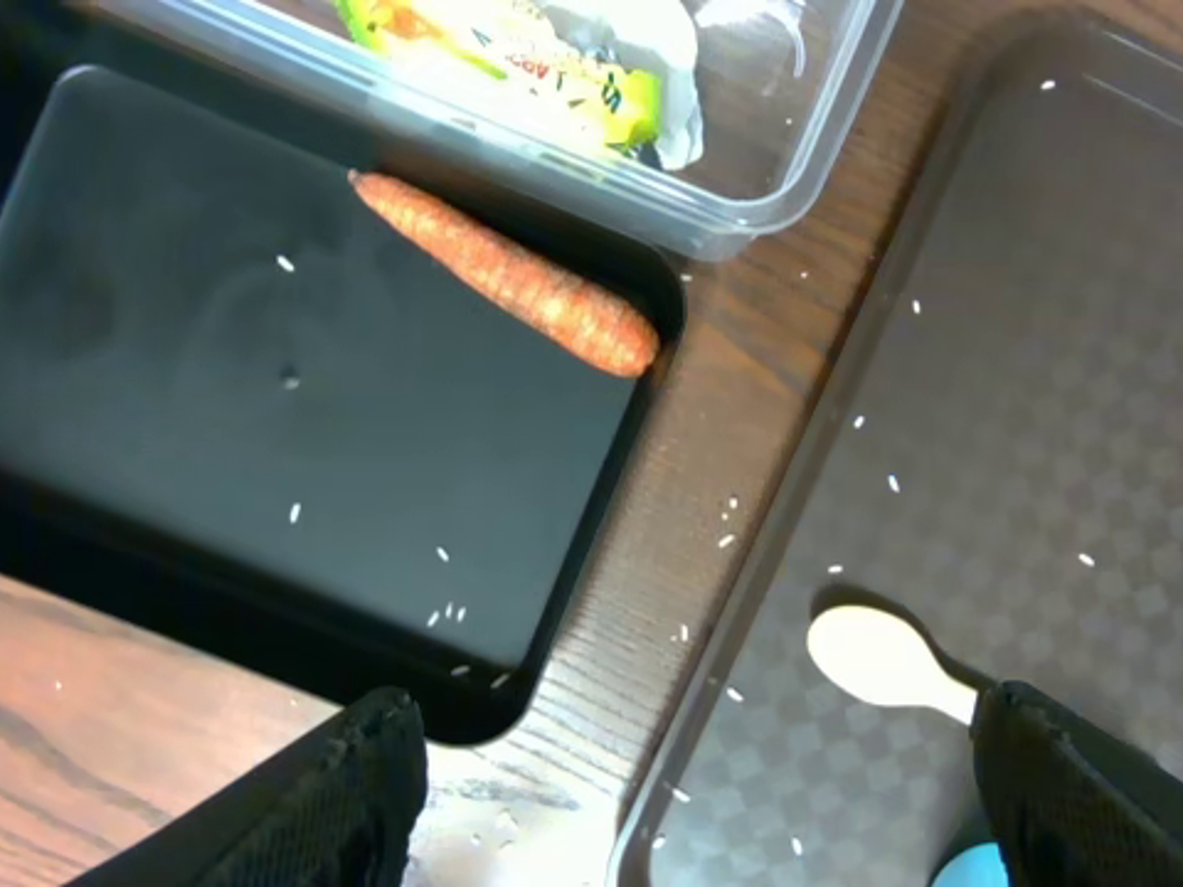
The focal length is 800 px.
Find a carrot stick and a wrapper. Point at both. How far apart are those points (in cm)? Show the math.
Carrot stick: at (504, 272), depth ~ 29.1 cm
Wrapper: at (491, 62), depth ~ 27.0 cm
Difference in the image plane ~ 6.7 cm
Depth difference = 29.1 - 27.0 = 2.1 cm
Distance = sqrt(difference in the image plane**2 + depth difference**2) = sqrt(6.7**2 + 2.1**2) = 7.0 cm
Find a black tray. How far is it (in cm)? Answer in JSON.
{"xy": [220, 420], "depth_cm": 30.7}
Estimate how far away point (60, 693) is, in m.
0.306
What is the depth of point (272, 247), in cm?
30.7
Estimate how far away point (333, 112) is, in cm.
29.2
